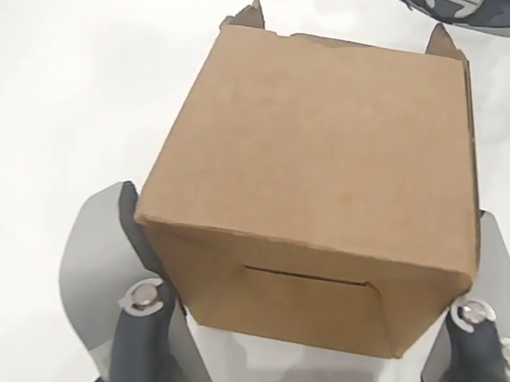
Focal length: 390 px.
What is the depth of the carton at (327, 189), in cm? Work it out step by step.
Physical size ≈ 8.1 cm
Edge pixels: (147, 178), (478, 199)
Size in the image = sqrt((478 - 147)^2 + (199 - 178)^2) = 332 px
Distance from the camera = focal length * physical size / size in the image = 390 * 8.1 / 332 = 9.5 cm
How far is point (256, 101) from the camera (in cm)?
10.9
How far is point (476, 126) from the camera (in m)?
0.222
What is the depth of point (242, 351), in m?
0.150
